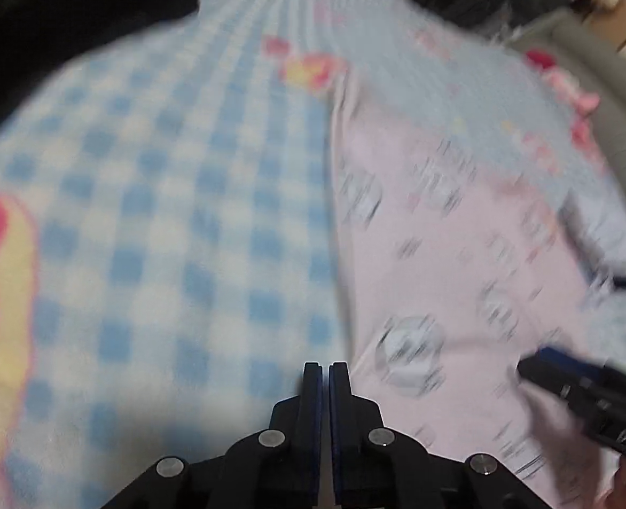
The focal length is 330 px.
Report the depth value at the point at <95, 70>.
20.2 cm
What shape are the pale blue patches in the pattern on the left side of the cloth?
They are roughly square.
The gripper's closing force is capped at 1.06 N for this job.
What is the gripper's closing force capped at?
It is capped at 1.06 N.
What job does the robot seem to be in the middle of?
It seems to be handling or folding a piece of fabric.
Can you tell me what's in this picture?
A black two-fingered gripper is held over pink printed fabric lying on a blue and white checked cloth, with part of another black device at the right edge.
